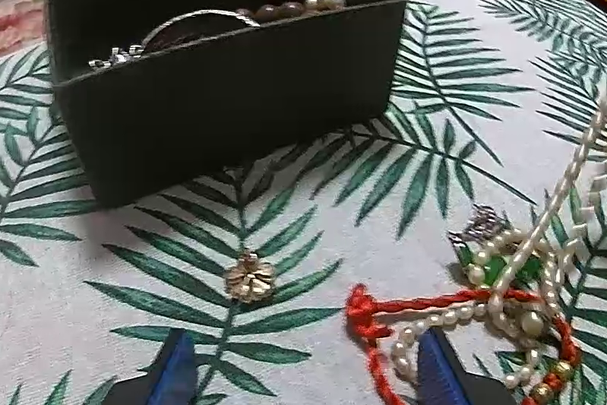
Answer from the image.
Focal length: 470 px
Which one would leave less free room on a small plate if set down on it, the small gold flower brooch at (x=250, y=278) or the black open box at (x=226, y=83)?
=> The black open box
If held right in front of the wrist camera, which would block less of the view, the small gold flower brooch at (x=250, y=278) or the black open box at (x=226, y=83)?
=> The small gold flower brooch
